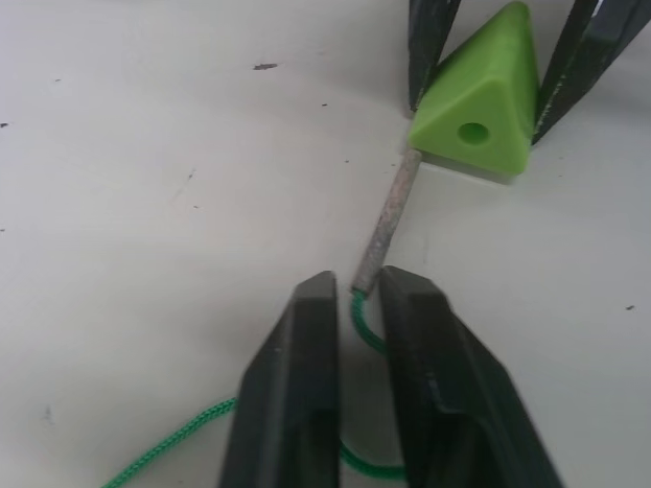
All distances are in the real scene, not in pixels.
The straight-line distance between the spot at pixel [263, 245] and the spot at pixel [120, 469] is 60 mm.
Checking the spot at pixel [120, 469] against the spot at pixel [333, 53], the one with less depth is the spot at pixel [120, 469].
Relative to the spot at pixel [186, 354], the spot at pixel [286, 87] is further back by 32 mm.
